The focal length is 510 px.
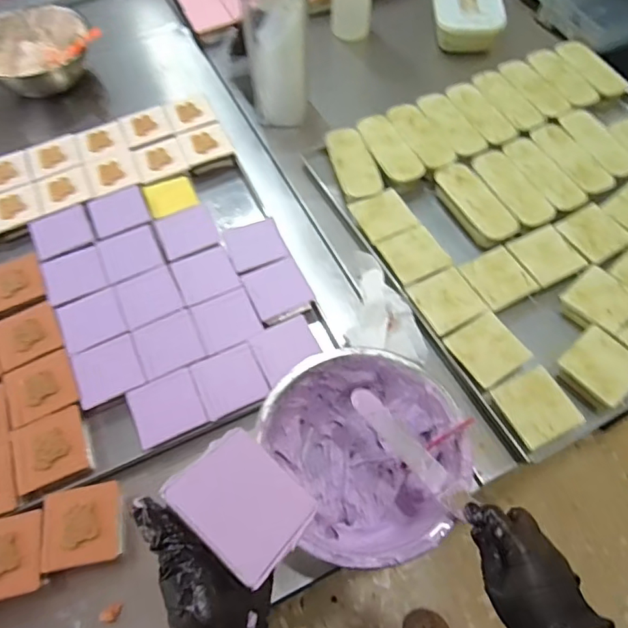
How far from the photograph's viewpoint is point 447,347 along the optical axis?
0.67 metres

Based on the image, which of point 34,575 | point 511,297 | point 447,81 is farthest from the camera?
point 447,81

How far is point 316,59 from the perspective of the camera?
104.6 cm

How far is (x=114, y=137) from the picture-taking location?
0.87 m

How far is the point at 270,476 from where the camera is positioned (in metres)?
0.37

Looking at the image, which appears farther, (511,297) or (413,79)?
(413,79)

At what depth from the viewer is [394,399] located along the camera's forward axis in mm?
618

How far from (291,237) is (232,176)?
0.15 m

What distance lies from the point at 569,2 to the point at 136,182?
6.051 ft

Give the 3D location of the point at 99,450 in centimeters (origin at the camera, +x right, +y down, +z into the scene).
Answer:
(-27.8, 17.8, 65.8)

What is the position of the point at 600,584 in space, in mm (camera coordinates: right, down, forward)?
(655, 618, 1156)

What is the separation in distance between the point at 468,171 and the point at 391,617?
38.34 inches

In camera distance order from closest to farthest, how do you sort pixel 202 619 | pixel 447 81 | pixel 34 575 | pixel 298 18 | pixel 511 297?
pixel 202 619
pixel 34 575
pixel 511 297
pixel 298 18
pixel 447 81

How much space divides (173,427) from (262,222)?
32.6 centimetres

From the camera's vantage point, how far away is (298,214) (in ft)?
2.71

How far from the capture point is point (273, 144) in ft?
2.98

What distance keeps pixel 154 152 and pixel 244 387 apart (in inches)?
17.94

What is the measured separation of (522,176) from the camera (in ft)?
2.61

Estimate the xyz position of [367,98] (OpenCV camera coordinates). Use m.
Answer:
(0.108, -0.437, 1.024)

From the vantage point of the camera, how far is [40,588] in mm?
545

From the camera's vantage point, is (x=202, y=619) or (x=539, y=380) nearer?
(x=202, y=619)

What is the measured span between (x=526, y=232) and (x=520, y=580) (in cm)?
49.9

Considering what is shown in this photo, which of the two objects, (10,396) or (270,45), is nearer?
(10,396)
